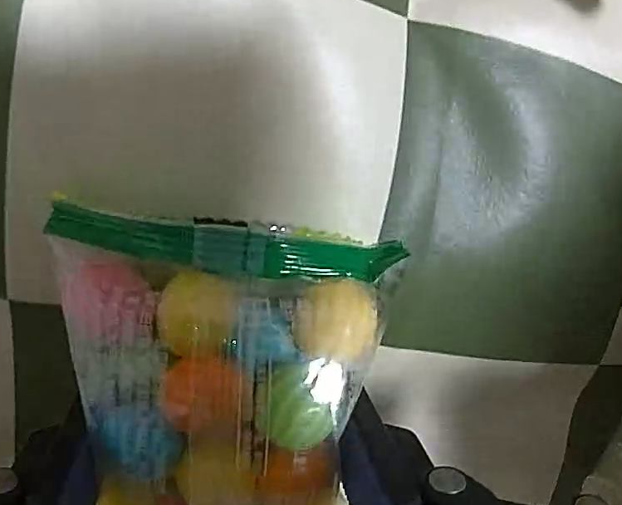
How far is the spot at pixel (273, 314) located from the spot at pixel (144, 464)? Answer in cm. Roughly is fine.
4 cm.
I want to know how far the spot at pixel (31, 486) is from the camera. Answer in cm. Roughly is fine.
7 cm.
What's the distance to the spot at pixel (328, 74) from the camera position? Answer in cm. Roughly is fine.
11 cm.
